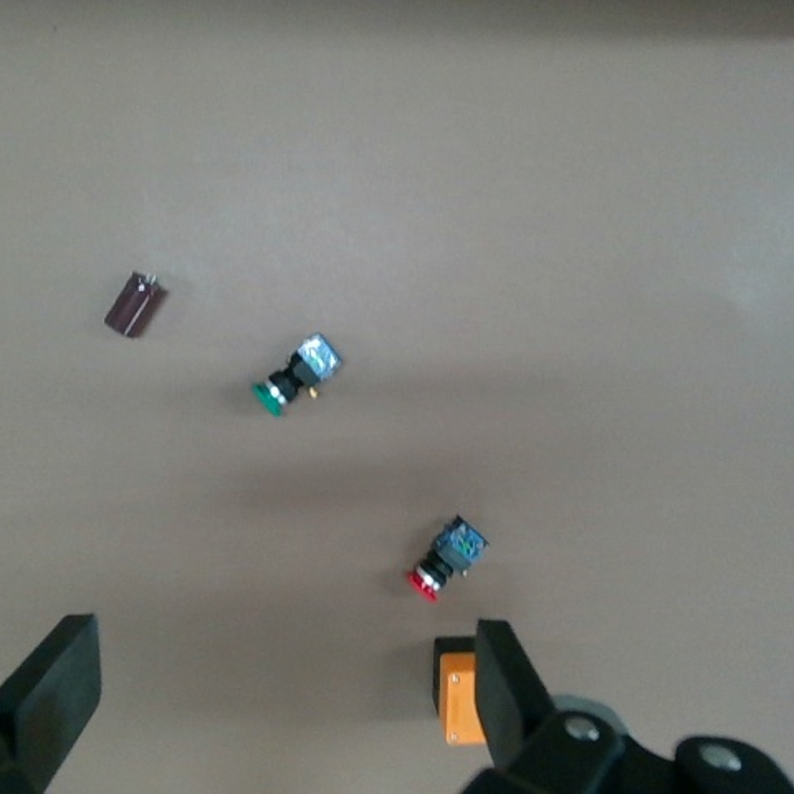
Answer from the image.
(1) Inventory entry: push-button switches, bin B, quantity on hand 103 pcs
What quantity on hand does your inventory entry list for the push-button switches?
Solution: The entry lists 103 pcs on hand.
(2) From the tips of the fingers, how far is it to the green-capped button at column 295, row 374, in mm?
Solution: The green-capped button at column 295, row 374 lies roughly 403 millimetres from the fingertips.
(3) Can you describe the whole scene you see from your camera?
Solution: A few small components lie spread out on a plain greyish-beige surface: a dark brown cylinder, a push button with a green cap and another with a red cap. An orange and black object sits near the bottom, partly hidden by one of my black gripper fingers. My other finger shows at the bottom left.
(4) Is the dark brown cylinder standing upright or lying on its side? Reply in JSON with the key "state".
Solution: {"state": "lying on its side"}
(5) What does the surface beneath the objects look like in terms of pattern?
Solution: It is a plain greyish-beige surface with no printed pattern, only soft shadows across it.
(6) Advance the TCP 710 millimetres along its approach direction: would it remain short of the red-capped button at column 447, row 554?
Solution: no
(7) Do we move right or left to line up with the red-capped button at column 447, row 554?
Solution: The red-capped button at column 447, row 554 lies to the gripper's right.
